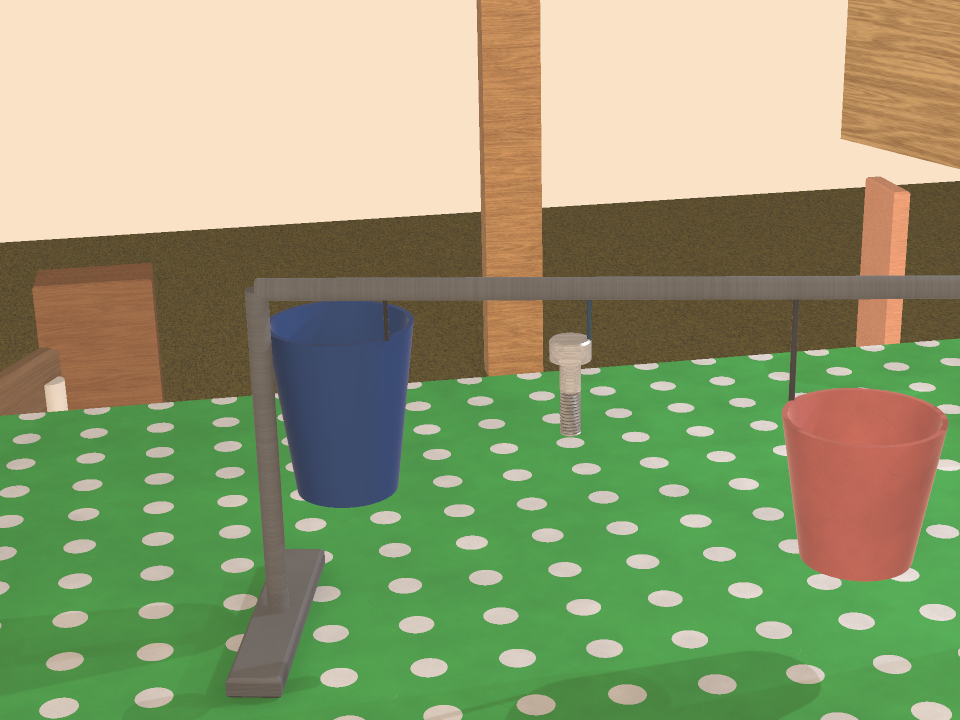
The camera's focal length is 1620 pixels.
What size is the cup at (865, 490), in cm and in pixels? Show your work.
Physical size ≈ 10.8 cm
Edges: (865, 388), (865, 580)
Size in pixels = 580 - 388 = 192 px
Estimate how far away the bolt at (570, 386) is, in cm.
90.5
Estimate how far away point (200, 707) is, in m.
0.86
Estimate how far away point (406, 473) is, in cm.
115.3
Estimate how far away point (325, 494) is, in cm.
91.6
